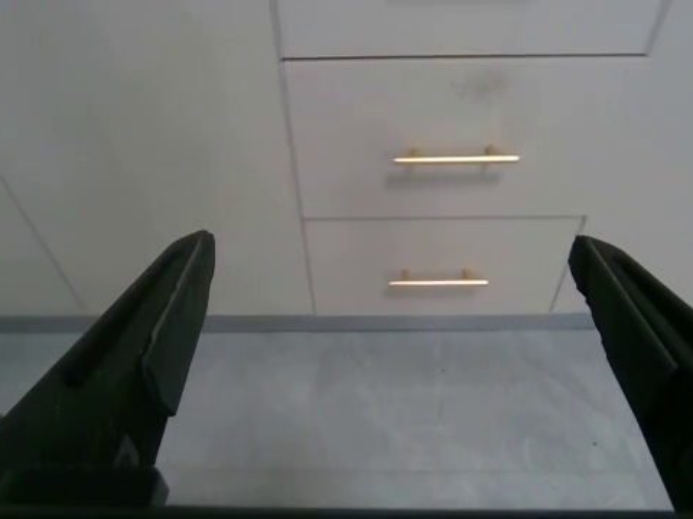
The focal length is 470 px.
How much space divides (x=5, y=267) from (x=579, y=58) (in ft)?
2.65

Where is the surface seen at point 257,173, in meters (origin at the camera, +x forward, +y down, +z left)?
(0.594, -0.107, 0.110)

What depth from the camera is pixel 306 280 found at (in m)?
0.72

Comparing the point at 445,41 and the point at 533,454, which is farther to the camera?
the point at 533,454

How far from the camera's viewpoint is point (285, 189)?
2.002ft

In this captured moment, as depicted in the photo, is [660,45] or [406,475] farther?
[406,475]

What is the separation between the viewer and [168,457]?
721 millimetres

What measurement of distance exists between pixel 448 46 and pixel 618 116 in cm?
22.1

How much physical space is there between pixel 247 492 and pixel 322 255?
1.169 ft

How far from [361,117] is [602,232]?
0.38 metres

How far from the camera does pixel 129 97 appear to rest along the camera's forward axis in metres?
0.53

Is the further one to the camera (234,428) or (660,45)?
(234,428)

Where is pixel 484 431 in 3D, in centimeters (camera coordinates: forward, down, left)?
(72.2, 26.6, -21.2)

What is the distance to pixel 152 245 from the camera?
0.68 meters

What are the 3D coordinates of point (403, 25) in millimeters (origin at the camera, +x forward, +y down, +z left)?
(475, -237, -58)

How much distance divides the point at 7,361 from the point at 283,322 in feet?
1.59

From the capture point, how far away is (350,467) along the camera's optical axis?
0.70 meters

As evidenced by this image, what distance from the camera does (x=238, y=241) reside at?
669mm

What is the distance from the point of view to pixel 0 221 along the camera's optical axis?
0.65 meters

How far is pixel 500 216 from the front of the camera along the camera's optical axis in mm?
633

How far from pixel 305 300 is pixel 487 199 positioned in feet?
1.03
